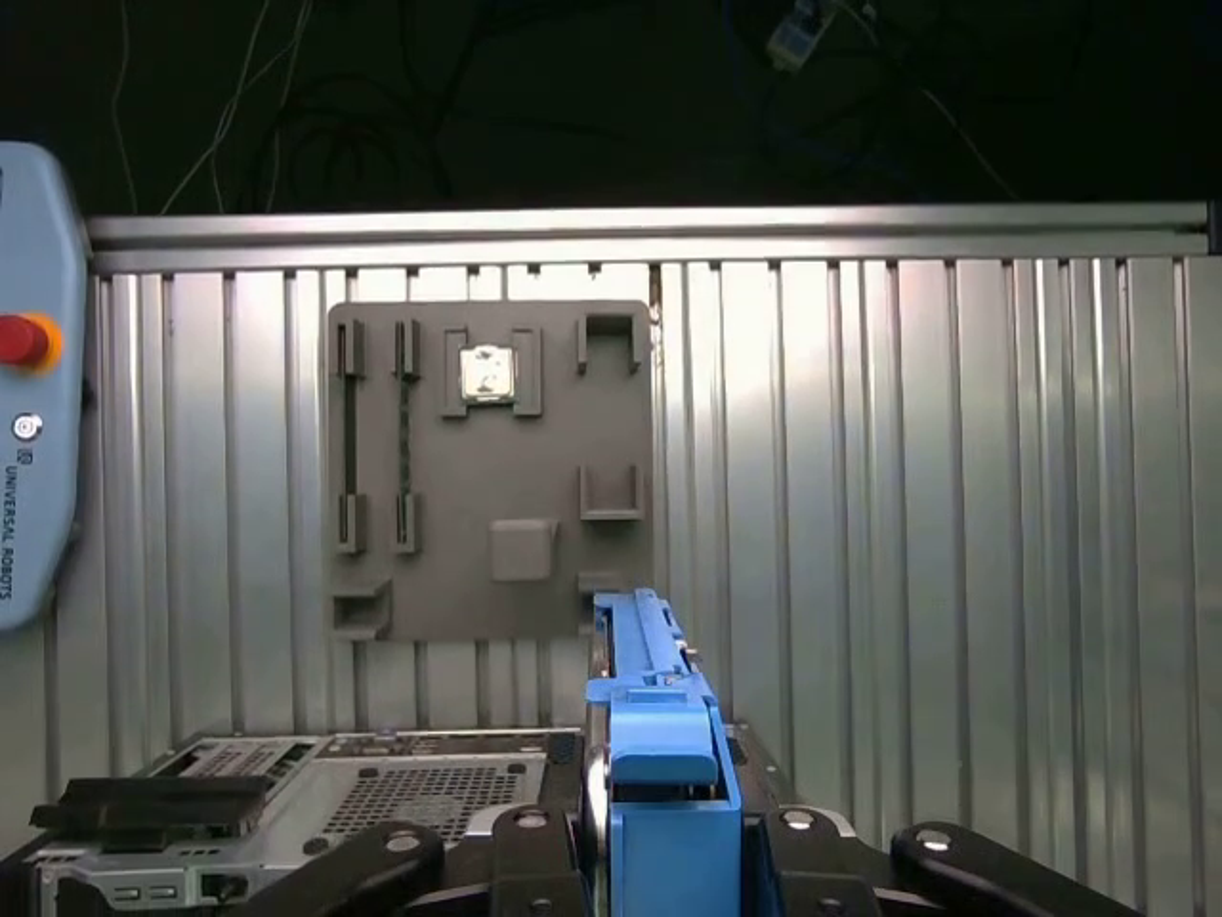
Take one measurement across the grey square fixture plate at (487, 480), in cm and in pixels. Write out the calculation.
Actual size ≈ 21.6 cm
Opposite edges: (489, 300), (489, 639)
Size in pixels = 639 − 300 = 339 px
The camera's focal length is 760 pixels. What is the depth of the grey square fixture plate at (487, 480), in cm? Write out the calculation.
Distance = focal length × actual size / size in pixels = 760 × 21.6 / 339 = 48.4 cm
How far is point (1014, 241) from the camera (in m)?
0.503
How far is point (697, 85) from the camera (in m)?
1.320
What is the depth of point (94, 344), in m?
0.482
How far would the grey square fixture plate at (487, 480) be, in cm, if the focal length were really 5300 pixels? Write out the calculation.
Distance = focal length × actual size / size in pixels = 5300 × 21.6 / 339 = 337.7 cm
